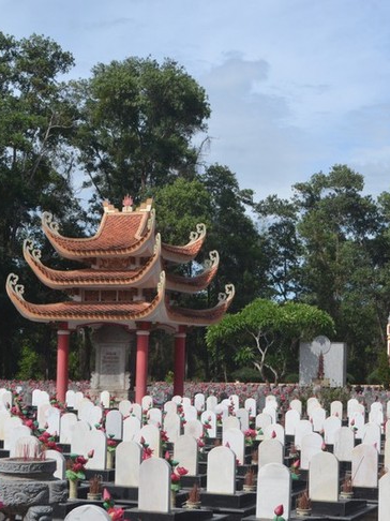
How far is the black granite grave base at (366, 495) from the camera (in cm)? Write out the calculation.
Endpoints: (352, 495), (378, 496)
Physical span ≈ 37.5 cm
Span in pixels = sqrt((378 - 352)^2 + (496 - 495)^2) = 26 px
Focal length ≈ 940 px
Depth = focal length * physical span / span in pixels = 940 * 37.5 / 26 = 1355.8 cm
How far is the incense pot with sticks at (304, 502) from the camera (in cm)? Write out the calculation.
Endpoints: (304, 490), (304, 515)
Physical span ≈ 32.6 cm
Span in pixels = 515 - 490 = 25 px
Depth = focal length * physical span / span in pixels = 940 * 32.6 / 25 = 1225.8 cm
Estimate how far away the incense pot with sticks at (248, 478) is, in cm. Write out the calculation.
Endpoints: (251, 465), (248, 492)
Physical span ≈ 39.7 cm
Span in pixels = sqrt((251 - 248)^2 + (492 - 465)^2) = 27 px
Depth = focal length * physical span / span in pixels = 940 * 39.7 / 27 = 1382.1 cm
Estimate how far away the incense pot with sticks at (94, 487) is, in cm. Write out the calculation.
Endpoints: (95, 474), (94, 500)
Physical span ≈ 35.4 cm
Span in pixels = sqrt((95 - 94)^2 + (500 - 474)^2) = 26 px
Depth = focal length * physical span / span in pixels = 940 * 35.4 / 26 = 1279.8 cm
